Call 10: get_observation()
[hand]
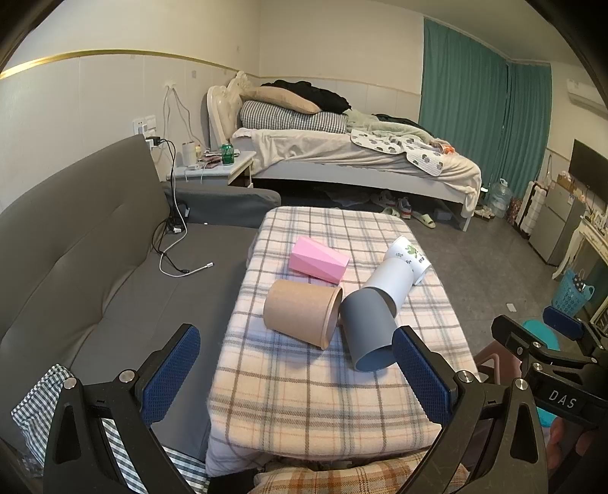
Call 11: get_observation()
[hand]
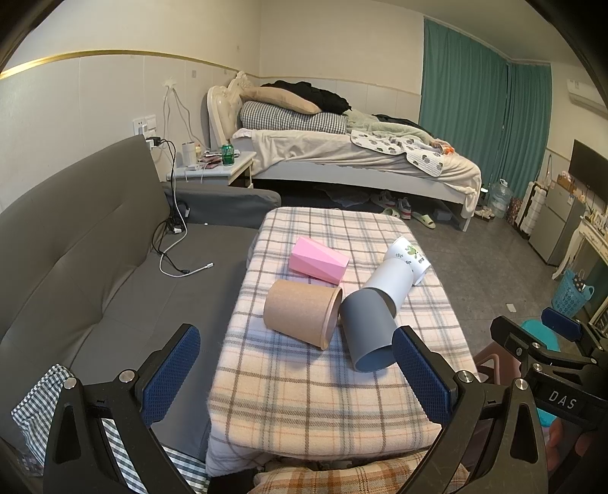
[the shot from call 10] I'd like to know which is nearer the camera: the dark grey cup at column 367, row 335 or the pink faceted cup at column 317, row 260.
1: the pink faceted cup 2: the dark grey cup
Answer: 2: the dark grey cup
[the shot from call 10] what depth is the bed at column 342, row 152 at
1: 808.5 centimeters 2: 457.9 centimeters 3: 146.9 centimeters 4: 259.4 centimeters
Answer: 3: 146.9 centimeters
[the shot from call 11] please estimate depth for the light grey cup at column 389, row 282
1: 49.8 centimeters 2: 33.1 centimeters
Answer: 2: 33.1 centimeters
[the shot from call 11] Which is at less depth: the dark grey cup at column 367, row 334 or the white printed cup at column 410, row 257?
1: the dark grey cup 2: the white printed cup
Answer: 1: the dark grey cup
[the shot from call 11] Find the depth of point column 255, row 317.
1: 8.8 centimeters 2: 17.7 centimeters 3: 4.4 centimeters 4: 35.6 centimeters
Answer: 4: 35.6 centimeters
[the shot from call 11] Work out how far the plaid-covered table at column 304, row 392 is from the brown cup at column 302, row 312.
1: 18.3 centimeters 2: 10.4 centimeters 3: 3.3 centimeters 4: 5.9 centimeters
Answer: 2: 10.4 centimeters
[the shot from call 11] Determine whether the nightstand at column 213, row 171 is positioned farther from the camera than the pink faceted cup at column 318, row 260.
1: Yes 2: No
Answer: 1: Yes
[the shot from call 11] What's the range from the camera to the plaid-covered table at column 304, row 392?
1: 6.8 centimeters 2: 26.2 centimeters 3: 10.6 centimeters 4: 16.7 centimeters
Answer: 2: 26.2 centimeters
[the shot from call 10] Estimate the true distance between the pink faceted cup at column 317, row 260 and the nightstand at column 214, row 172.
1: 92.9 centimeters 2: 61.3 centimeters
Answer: 1: 92.9 centimeters
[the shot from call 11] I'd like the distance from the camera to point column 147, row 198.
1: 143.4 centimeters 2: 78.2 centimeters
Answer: 2: 78.2 centimeters
